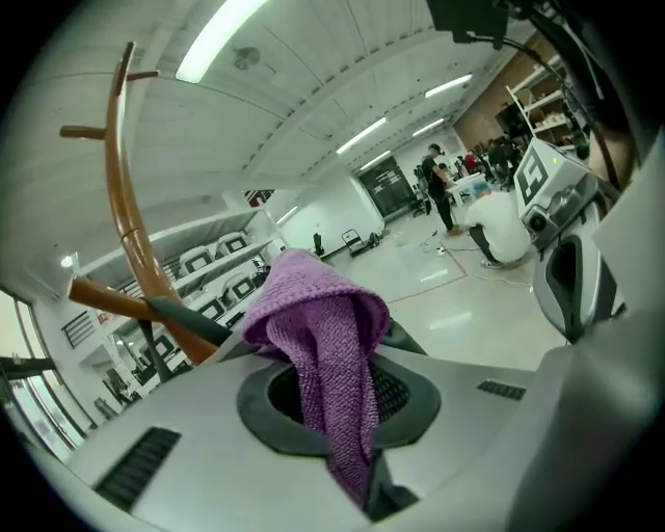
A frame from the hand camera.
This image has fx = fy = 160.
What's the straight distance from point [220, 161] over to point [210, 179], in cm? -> about 31.1 cm
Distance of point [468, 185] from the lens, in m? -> about 1.741 m
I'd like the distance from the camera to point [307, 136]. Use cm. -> about 245.6 cm
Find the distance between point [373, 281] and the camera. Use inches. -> about 107.4 in
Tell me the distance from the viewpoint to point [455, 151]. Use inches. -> about 177.0 in
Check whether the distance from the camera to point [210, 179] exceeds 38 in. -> yes
